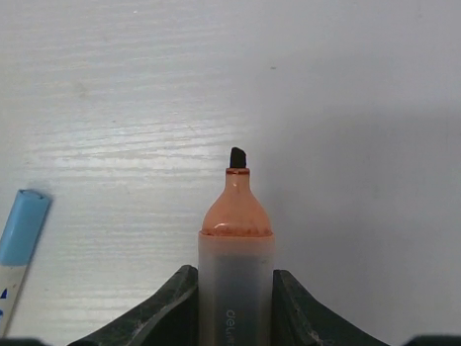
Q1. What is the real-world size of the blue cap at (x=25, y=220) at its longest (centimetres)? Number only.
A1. 3.3

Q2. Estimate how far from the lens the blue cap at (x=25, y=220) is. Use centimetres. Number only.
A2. 15.5

